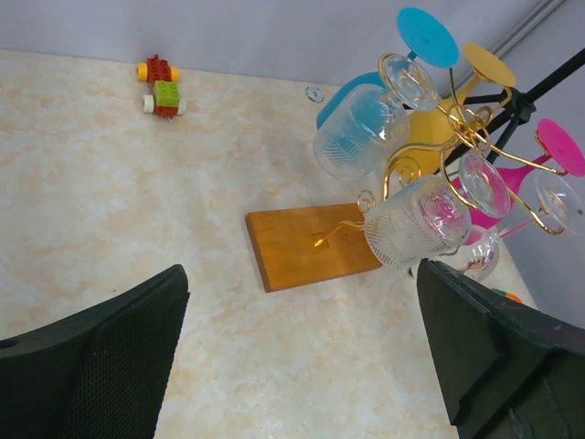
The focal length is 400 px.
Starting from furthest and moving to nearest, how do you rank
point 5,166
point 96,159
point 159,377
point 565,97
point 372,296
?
point 565,97, point 372,296, point 96,159, point 5,166, point 159,377

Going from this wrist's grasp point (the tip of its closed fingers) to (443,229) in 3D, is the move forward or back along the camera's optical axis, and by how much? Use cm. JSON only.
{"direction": "forward", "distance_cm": 17.7}

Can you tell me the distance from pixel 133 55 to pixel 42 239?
13.07 inches

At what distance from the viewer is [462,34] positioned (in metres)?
0.831

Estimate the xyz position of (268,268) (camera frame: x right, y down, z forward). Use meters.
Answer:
(-0.034, 0.069, 0.563)

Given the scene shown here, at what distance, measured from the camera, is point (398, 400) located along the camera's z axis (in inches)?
22.78

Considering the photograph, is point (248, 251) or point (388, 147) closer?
point (388, 147)

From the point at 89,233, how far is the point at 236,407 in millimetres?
281

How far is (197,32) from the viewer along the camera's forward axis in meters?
0.636

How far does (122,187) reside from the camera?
544 millimetres

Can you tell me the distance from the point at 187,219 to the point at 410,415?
1.429ft

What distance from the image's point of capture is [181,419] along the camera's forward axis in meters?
0.450

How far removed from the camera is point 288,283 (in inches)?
22.29

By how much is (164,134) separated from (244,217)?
17.6 centimetres

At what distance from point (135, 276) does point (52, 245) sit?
0.100 meters

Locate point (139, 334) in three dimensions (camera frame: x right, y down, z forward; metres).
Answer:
(-0.041, 0.031, 0.106)

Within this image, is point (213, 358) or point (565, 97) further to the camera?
point (565, 97)

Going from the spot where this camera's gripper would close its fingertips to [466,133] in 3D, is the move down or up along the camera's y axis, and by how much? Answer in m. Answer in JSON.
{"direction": "up", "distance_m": 0.105}

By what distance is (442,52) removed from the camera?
1.239ft

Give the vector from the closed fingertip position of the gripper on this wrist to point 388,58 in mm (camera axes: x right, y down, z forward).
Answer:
(73, -150, 168)

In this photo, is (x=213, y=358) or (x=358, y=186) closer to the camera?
(x=213, y=358)

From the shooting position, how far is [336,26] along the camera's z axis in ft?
2.342

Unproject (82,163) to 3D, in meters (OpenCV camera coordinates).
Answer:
(-0.280, -0.075, 0.534)

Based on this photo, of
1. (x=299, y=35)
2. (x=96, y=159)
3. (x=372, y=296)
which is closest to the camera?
(x=96, y=159)

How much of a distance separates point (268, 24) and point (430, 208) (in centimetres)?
48.8

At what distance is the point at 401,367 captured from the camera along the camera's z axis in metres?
0.606

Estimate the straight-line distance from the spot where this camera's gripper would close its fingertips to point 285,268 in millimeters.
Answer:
429
